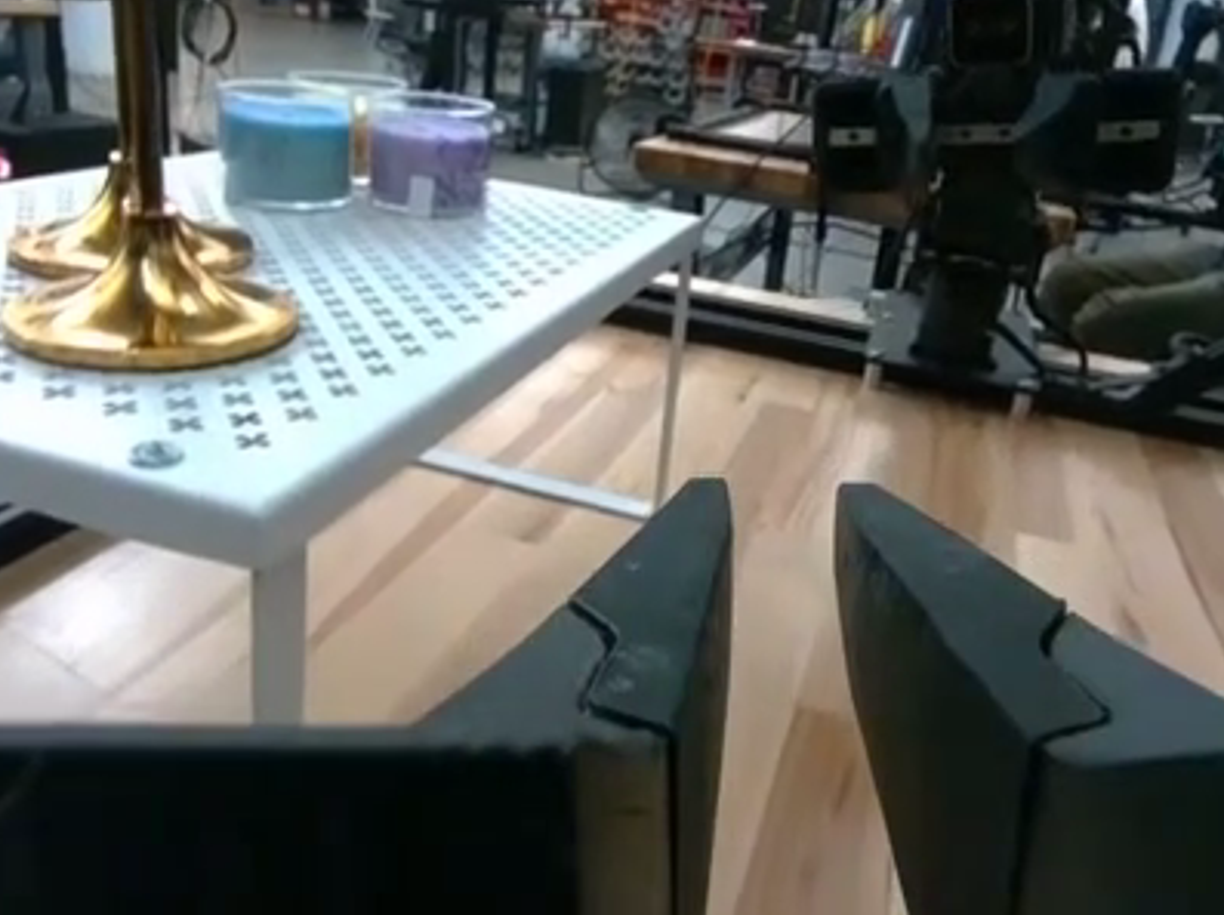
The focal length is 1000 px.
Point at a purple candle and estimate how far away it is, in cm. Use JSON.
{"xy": [430, 127], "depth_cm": 40.8}
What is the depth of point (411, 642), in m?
0.400
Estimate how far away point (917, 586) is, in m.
0.079
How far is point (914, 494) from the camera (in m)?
0.619
